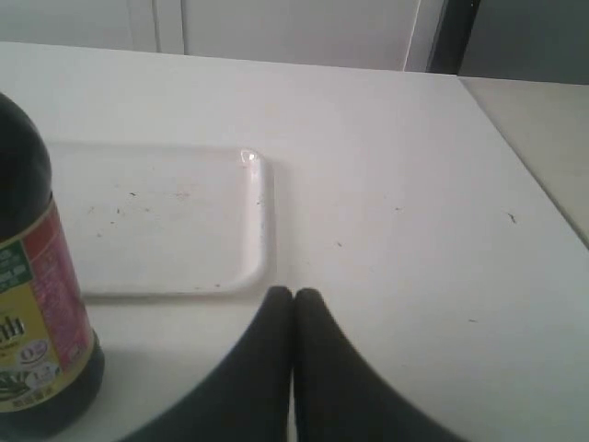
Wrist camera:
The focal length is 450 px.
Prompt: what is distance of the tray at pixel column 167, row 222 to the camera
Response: 377 mm

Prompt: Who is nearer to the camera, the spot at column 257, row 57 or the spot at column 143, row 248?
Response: The spot at column 143, row 248

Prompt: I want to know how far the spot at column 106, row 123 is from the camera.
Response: 505 mm

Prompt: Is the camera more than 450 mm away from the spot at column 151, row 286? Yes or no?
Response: No

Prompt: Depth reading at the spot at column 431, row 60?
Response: 1139 mm

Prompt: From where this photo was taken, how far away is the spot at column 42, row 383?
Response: 204 mm

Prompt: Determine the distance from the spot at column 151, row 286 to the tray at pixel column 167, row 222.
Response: 70 mm

